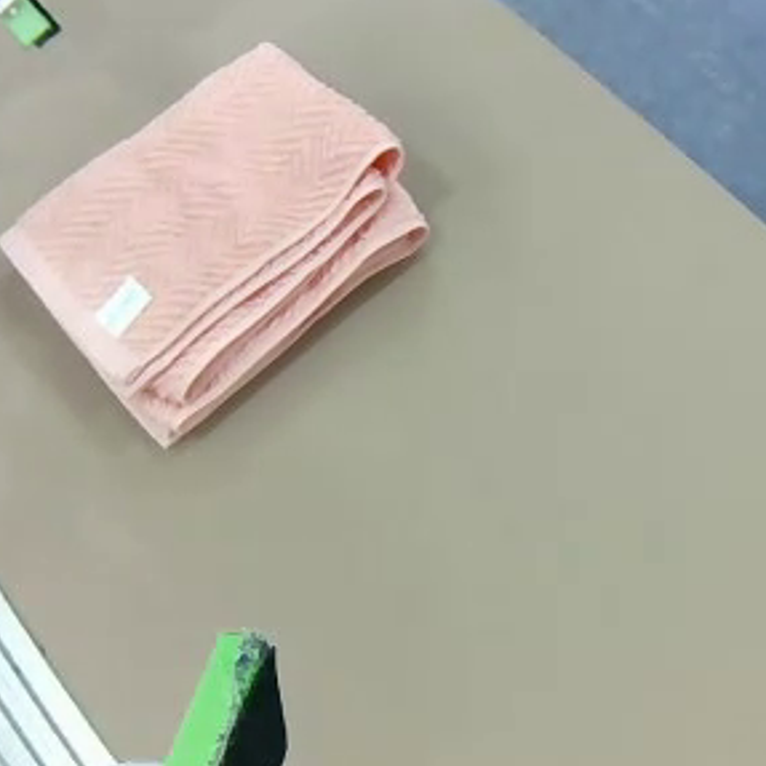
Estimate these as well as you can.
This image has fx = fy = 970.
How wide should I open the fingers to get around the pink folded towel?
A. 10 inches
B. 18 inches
A
